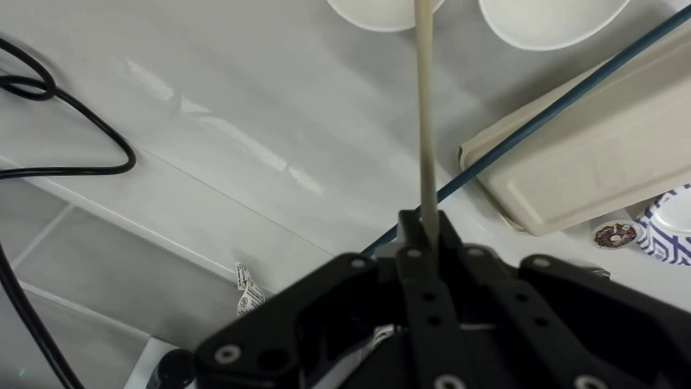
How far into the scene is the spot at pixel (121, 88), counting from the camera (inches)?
18.1 inches
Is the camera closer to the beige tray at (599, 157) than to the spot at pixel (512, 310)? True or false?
False
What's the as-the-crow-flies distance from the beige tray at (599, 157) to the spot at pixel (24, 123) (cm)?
61.5 centimetres
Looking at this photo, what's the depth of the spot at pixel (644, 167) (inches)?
13.5 inches
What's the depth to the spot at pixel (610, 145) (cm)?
33.2 centimetres
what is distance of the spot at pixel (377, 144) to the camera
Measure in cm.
45.5 centimetres
